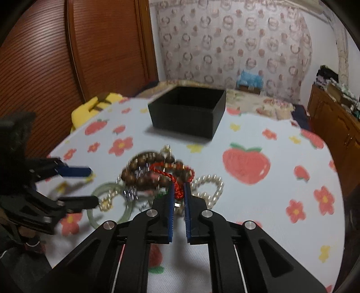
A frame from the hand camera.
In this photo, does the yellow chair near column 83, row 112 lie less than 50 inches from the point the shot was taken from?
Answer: Yes.
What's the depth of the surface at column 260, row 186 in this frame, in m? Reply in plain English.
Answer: The distance from the camera to the surface at column 260, row 186 is 0.161 metres.
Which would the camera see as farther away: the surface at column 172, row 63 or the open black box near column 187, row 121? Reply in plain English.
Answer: Between the open black box near column 187, row 121 and the surface at column 172, row 63, the one that lies farther from the camera is the surface at column 172, row 63.
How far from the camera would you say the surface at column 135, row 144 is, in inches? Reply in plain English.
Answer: The camera is separated from the surface at column 135, row 144 by 10.1 inches.
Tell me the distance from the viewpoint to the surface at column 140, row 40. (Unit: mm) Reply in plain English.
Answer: The surface at column 140, row 40 lies at roughly 963 millimetres from the camera.
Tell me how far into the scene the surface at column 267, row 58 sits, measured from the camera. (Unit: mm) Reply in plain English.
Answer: The surface at column 267, row 58 lies at roughly 1268 millimetres from the camera.
